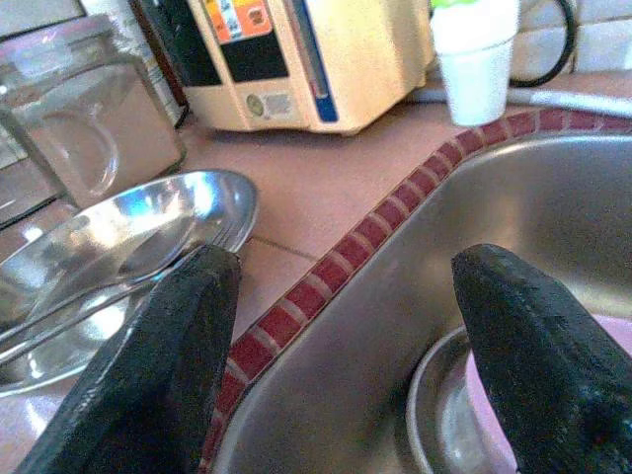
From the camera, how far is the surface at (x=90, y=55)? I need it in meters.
Looks like 0.307 m.

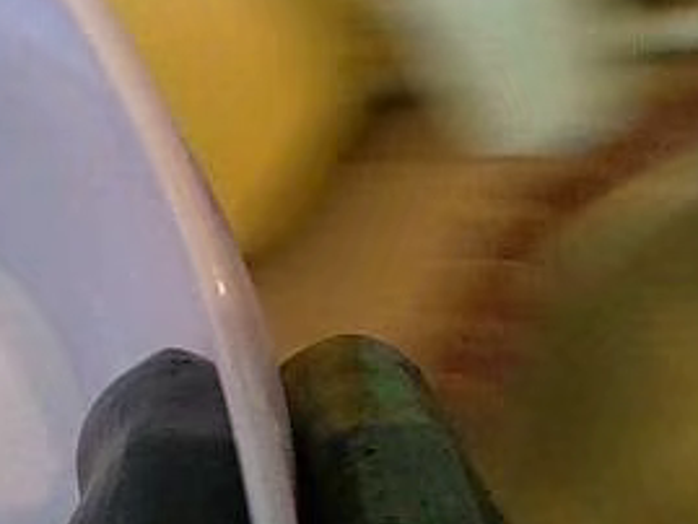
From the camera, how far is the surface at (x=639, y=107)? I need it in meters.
Looks like 0.276 m.

